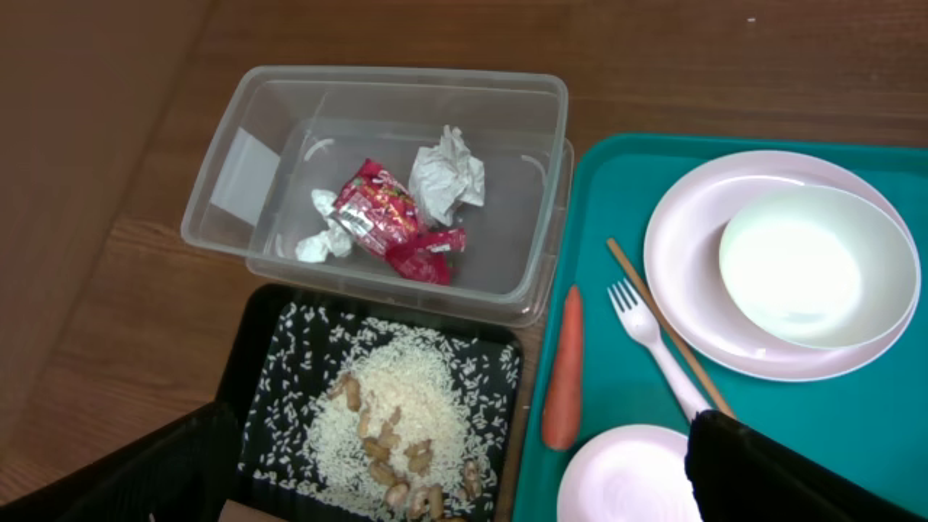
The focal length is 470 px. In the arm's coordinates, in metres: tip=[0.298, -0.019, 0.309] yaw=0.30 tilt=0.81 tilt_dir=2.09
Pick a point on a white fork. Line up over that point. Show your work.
White fork: at (632, 312)
Where the gripper would land: (547, 426)
Offset right in the picture ≈ 0.073 m
Offset up in the picture ≈ 0.090 m
Picture right, in the arm's axes = (cos(yaw), sin(yaw)) = (cos(0.30), sin(0.30)) = (0.955, 0.296)
Picture up, in the arm's axes = (-sin(yaw), cos(yaw)) = (-0.296, 0.955)
Move = offset right · picture right + offset up · picture up = 0.073 · (0.955, 0.296) + 0.090 · (-0.296, 0.955) = (0.043, 0.108) m
New position = tip + move = (0.298, -0.019) + (0.043, 0.108) = (0.341, 0.089) m
Distance to move = √(0.043² + 0.108²) = 0.116 m
Already lined up (within 0.02 m)? 0.116 ≥ 0.02, so no
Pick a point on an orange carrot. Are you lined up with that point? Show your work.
Orange carrot: at (561, 412)
Where the gripper would land: (547, 426)
Offset right in the picture ≈ 0.011 m
Offset up in the picture ≈ 0.010 m
Picture right, in the arm's axes = (cos(yaw), sin(yaw)) = (cos(0.30), sin(0.30)) = (0.955, 0.296)
Picture up, in the arm's axes = (-sin(yaw), cos(yaw)) = (-0.296, 0.955)
Move = offset right · picture right + offset up · picture up = 0.011 · (0.955, 0.296) + 0.010 · (-0.296, 0.955) = (0.008, 0.013) m
New position = tip + move = (0.298, -0.019) + (0.008, 0.013) = (0.306, -0.006) m
Distance to move = √(0.008² + 0.013²) = 0.015 m
Lined up (within 0.02 m)? 0.015 < 0.02, so yes
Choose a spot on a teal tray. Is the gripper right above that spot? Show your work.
Teal tray: at (848, 419)
Where the gripper would land: (547, 426)
Offset right in the picture ≈ 0.212 m
Offset up in the picture ≈ 0.006 m
Picture right, in the arm's axes = (cos(yaw), sin(yaw)) = (cos(0.30), sin(0.30)) = (0.955, 0.296)
Picture up, in the arm's axes = (-sin(yaw), cos(yaw)) = (-0.296, 0.955)
Move = offset right · picture right + offset up · picture up = 0.212 · (0.955, 0.296) + 0.006 · (-0.296, 0.955) = (0.201, 0.068) m
New position = tip + move = (0.298, -0.019) + (0.201, 0.068) = (0.499, 0.049) m
Distance to move = √(0.201² + 0.068²) = 0.212 m
Lined up (within 0.02 m)? 0.212 ≥ 0.02, so no
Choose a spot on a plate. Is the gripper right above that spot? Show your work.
Plate: at (703, 200)
Where the gripper would land: (547, 426)
Offset right in the picture ≈ 0.139 m
Offset up in the picture ≈ 0.182 m
Picture right, in the arm's axes = (cos(yaw), sin(yaw)) = (cos(0.30), sin(0.30)) = (0.955, 0.296)
Picture up, in the arm's axes = (-sin(yaw), cos(yaw)) = (-0.296, 0.955)
Move = offset right · picture right + offset up · picture up = 0.139 · (0.955, 0.296) + 0.182 · (-0.296, 0.955) = (0.079, 0.215) m
New position = tip + move = (0.298, -0.019) + (0.079, 0.215) = (0.377, 0.196) m
Distance to move = √(0.079² + 0.215²) = 0.229 m
Lined up (within 0.02 m)? 0.229 ≥ 0.02, so no
